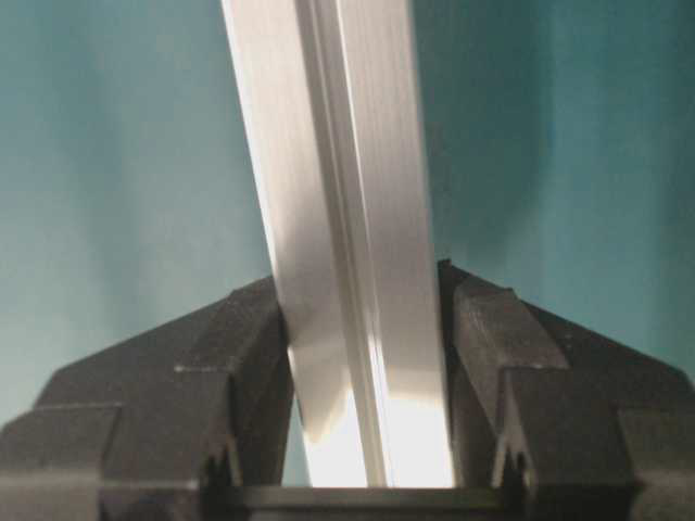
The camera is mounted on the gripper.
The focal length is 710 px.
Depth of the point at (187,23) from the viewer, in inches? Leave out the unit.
9.4

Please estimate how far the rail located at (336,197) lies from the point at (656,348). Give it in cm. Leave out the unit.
20.8

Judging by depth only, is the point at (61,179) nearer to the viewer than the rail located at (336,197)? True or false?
False

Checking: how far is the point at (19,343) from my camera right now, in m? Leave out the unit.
0.284

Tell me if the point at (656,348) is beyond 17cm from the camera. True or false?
True

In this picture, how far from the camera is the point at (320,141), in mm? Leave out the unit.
116

